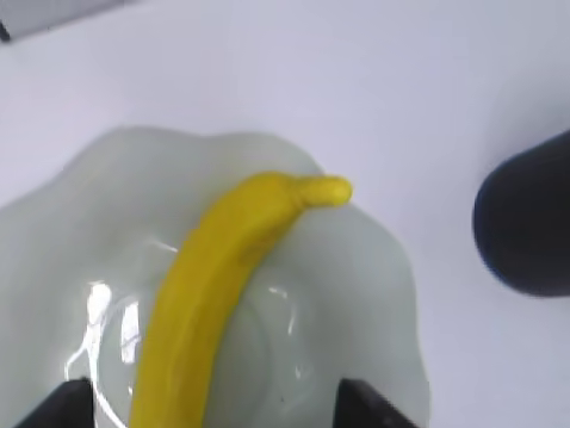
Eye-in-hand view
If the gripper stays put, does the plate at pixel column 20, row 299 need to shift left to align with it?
No.
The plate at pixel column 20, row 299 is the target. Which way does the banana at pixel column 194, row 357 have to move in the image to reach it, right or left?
Left.
